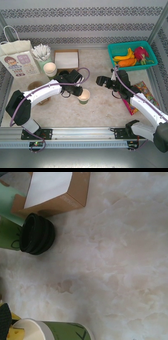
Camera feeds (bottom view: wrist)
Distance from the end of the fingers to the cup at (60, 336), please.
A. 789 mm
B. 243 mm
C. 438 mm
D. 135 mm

D. 135 mm

